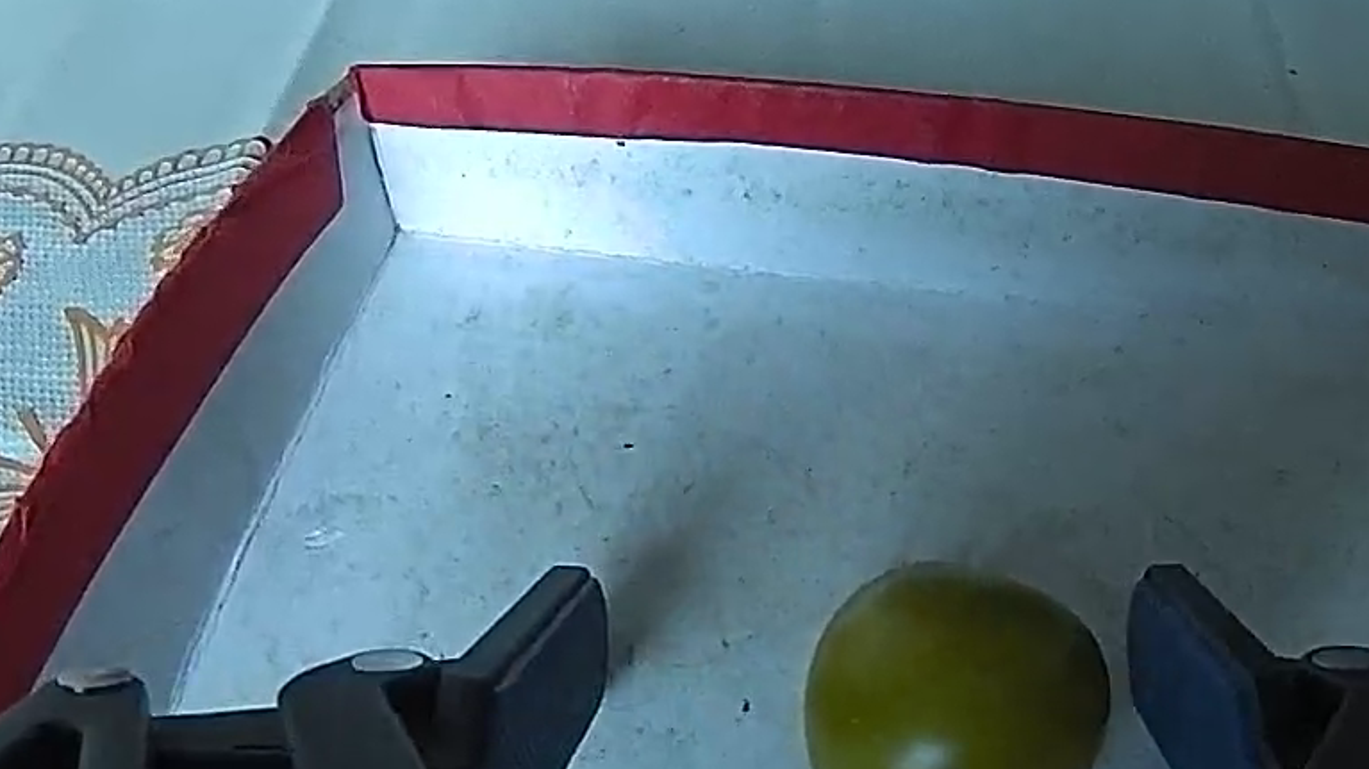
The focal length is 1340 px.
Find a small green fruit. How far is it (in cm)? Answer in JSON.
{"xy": [957, 702], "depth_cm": 13.4}
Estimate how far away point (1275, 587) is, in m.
0.175
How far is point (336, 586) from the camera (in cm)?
17.0
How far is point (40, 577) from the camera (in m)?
0.138
